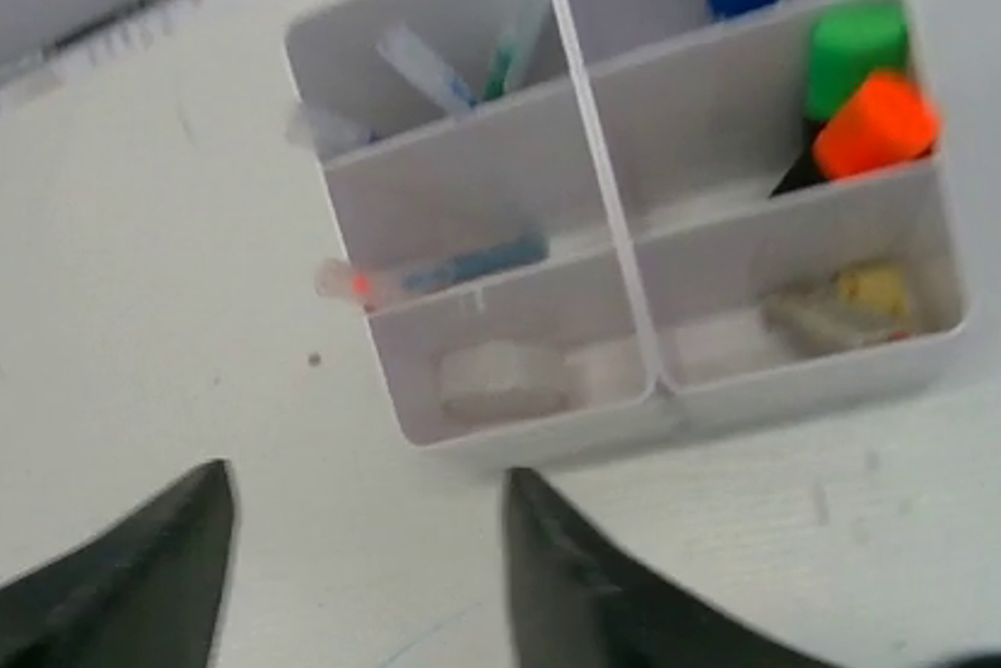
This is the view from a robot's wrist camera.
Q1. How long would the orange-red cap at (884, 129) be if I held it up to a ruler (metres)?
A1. The length of the orange-red cap at (884, 129) is about 0.035 m.

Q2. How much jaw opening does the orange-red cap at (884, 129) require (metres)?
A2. The width of the orange-red cap at (884, 129) is 0.023 m.

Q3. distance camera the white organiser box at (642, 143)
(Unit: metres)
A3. In this image, the depth of the white organiser box at (642, 143) is roughly 0.343 m.

